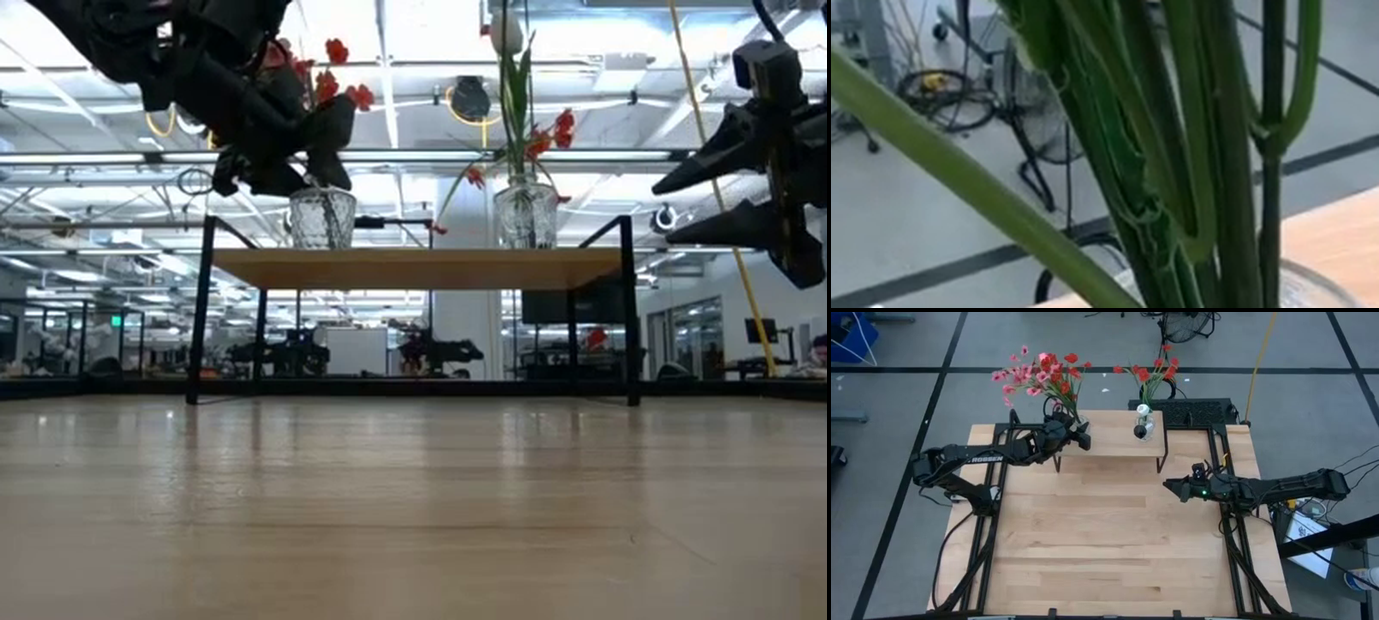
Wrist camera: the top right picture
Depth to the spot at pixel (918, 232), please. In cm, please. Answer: I'd say 143.9 cm.
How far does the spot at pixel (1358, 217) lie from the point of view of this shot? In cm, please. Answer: It's about 37.1 cm away.
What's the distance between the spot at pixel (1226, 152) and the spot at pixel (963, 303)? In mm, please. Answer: Best guess: 1279 mm.
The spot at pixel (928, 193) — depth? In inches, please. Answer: The depth is 60.6 in.
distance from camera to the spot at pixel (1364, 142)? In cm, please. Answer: 176.4 cm or so.
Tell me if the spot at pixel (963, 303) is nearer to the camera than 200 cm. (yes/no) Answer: Yes
